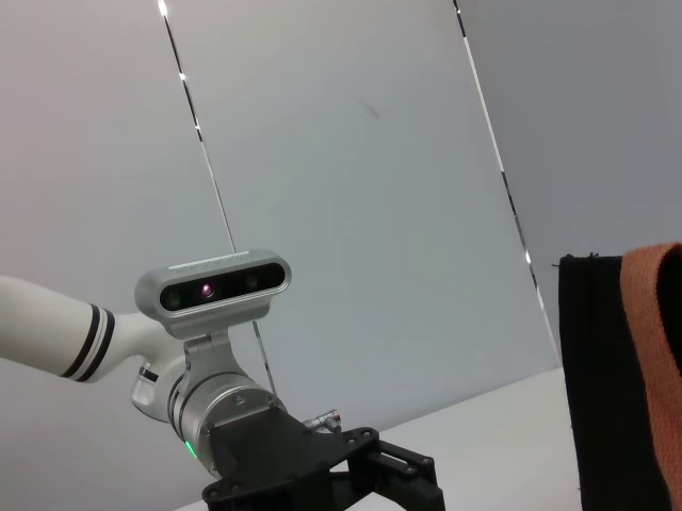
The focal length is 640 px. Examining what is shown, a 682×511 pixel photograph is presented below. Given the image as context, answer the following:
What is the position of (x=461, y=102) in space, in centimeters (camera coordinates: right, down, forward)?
(16.6, -22.7, 94.8)

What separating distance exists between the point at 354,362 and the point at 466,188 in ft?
0.988

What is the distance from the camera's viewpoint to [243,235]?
85.7 cm

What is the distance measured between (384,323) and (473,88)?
37.0 cm

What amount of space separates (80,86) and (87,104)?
0.024 metres

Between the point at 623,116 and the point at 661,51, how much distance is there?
0.086 m

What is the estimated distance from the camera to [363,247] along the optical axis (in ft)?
2.954

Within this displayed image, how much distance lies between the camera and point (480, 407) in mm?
865

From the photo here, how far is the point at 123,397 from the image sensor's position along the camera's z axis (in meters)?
0.797

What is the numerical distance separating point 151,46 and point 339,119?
0.262 m

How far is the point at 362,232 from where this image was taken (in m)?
0.901

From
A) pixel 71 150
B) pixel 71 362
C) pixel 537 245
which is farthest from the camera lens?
pixel 537 245

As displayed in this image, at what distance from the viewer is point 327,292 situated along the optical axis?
0.882 meters

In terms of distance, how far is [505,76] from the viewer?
0.891m

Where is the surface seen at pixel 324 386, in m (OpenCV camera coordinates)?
(-0.032, 0.175, 0.867)

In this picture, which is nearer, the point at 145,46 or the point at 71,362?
the point at 71,362

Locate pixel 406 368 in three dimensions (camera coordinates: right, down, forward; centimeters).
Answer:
(8.1, 15.7, 90.2)

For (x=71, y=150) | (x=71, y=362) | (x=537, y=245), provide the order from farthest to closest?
(x=537, y=245) > (x=71, y=150) > (x=71, y=362)

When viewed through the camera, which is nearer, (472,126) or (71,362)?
(71,362)

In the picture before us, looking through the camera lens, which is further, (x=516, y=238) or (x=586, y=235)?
(x=516, y=238)

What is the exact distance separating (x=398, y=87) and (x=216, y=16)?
26.5 cm

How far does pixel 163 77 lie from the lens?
0.846 meters

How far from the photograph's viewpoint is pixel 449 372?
918mm
